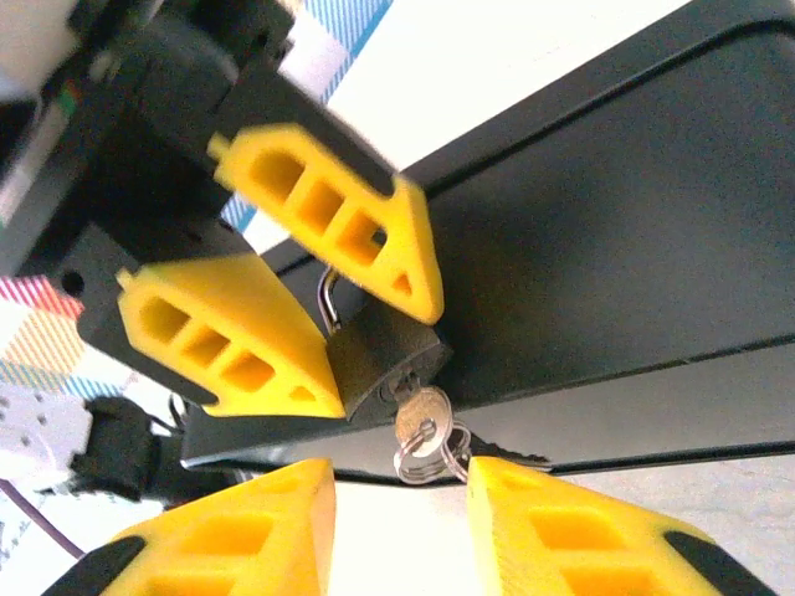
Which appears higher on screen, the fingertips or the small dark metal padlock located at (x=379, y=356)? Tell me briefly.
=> The small dark metal padlock located at (x=379, y=356) is higher in the image.
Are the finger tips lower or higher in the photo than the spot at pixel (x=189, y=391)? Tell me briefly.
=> In the photo, the finger tips appear lower than the spot at pixel (x=189, y=391).
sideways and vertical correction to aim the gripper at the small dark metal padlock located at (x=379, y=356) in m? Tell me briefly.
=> Go 0.005 meters to the left and 0.003 meters up.
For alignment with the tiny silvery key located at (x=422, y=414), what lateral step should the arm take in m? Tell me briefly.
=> I'd say 0.006 meters to the right.
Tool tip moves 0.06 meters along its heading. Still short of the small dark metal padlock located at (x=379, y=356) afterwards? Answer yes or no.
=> No.
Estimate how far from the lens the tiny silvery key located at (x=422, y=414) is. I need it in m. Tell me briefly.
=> I'd estimate 0.115 meters.
